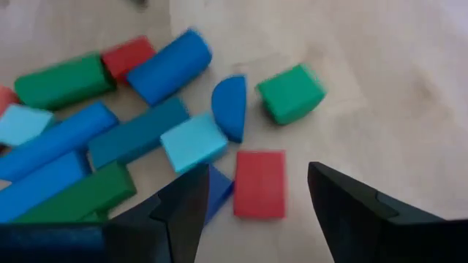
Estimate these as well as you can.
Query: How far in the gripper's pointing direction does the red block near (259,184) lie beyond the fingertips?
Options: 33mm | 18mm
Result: 18mm
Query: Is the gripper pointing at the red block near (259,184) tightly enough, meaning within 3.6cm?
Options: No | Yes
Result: Yes
